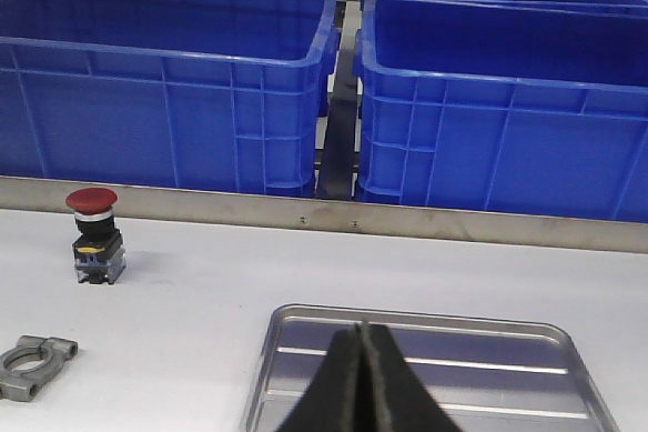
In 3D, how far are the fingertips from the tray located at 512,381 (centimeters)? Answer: around 31.0 cm
